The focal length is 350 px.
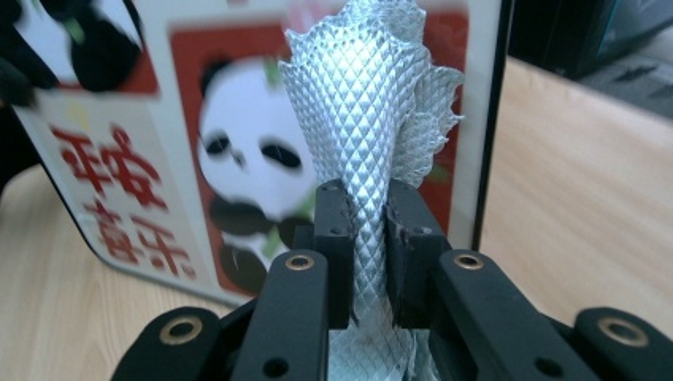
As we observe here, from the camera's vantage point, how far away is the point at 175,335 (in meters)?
0.057

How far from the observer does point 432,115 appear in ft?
0.318

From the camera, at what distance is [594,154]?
0.881 feet

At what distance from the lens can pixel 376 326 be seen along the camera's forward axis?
95mm

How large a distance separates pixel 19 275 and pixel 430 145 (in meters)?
0.402

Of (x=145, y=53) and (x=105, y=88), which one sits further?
(x=105, y=88)

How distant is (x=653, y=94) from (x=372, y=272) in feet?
5.203

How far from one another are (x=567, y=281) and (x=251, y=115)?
0.205m

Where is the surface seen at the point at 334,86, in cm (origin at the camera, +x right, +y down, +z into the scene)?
(0.0, -2.7, 9.0)

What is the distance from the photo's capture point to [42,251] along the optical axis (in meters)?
0.336

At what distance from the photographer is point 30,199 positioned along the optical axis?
1.334ft

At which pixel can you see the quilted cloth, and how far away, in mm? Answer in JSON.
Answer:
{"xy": [356, 150], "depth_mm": 91}

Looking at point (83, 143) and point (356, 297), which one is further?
point (83, 143)

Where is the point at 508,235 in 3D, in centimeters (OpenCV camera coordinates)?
(11.9, 3.1, 23.7)

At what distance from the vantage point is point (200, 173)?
0.186 metres

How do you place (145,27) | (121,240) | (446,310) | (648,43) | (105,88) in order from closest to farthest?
(446,310) → (145,27) → (105,88) → (121,240) → (648,43)

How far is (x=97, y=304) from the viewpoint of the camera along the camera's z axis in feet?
0.905

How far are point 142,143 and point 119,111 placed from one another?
2.0 centimetres
